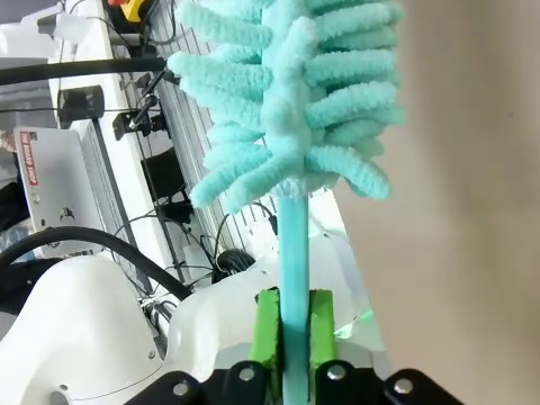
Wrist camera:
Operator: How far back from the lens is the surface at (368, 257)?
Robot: 36 cm.
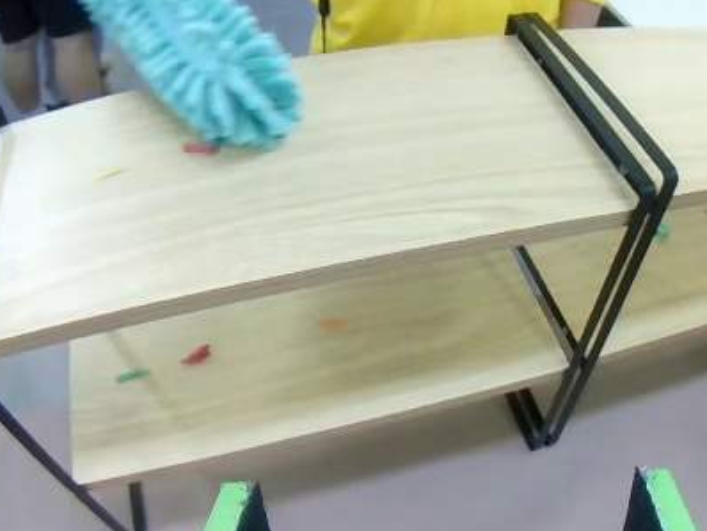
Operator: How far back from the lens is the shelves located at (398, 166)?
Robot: 37 cm.
